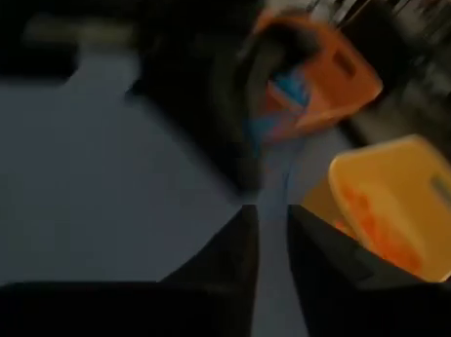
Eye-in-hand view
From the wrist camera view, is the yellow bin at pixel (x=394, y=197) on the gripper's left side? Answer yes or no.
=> No.
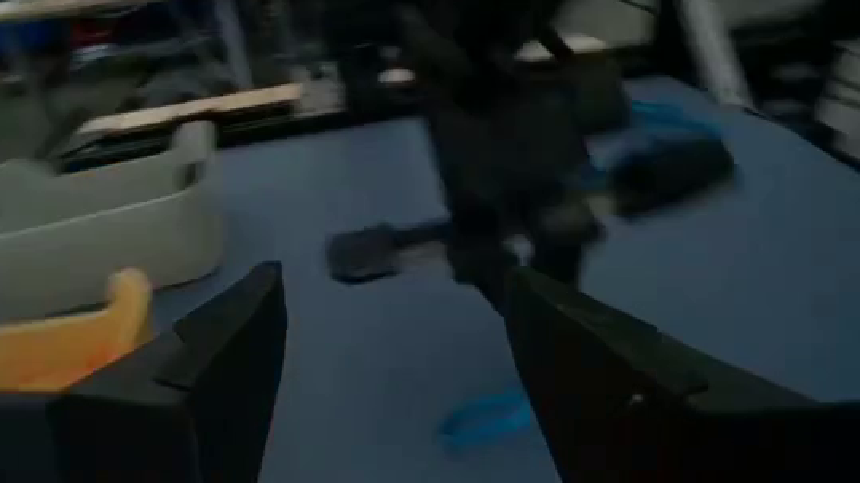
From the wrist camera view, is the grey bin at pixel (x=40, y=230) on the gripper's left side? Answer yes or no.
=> Yes.
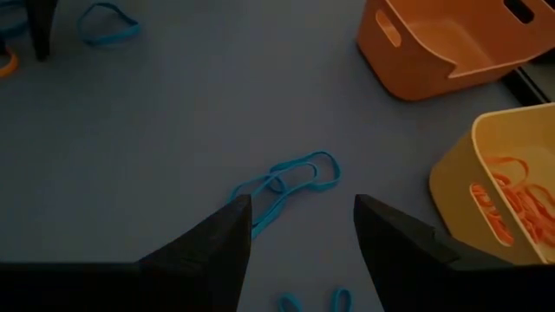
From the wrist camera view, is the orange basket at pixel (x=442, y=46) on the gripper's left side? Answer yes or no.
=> No.
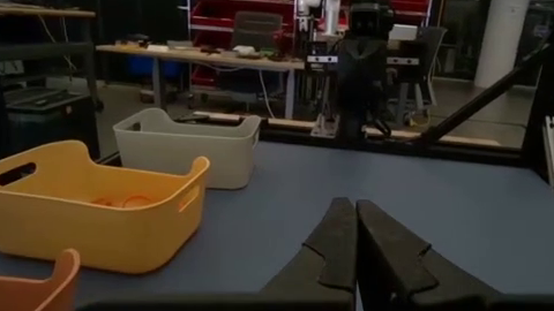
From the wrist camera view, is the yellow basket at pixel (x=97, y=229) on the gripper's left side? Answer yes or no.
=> Yes.
